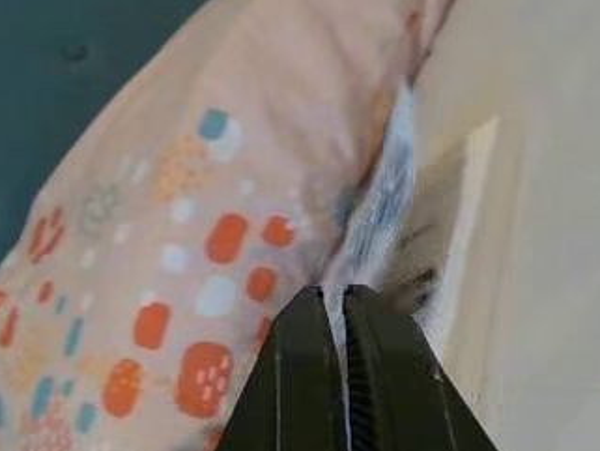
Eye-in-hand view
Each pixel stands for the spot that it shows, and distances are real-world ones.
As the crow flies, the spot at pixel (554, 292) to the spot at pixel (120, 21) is 70.2 cm.
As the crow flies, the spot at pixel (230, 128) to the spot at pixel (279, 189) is 6.5 cm.
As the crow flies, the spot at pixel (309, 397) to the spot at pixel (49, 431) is 46.2 cm.
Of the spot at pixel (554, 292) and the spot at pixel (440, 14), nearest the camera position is the spot at pixel (554, 292).
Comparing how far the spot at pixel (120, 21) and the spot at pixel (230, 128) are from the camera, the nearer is the spot at pixel (230, 128).
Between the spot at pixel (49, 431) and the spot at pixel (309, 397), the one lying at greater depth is the spot at pixel (49, 431).
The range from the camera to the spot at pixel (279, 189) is 51.0 cm.
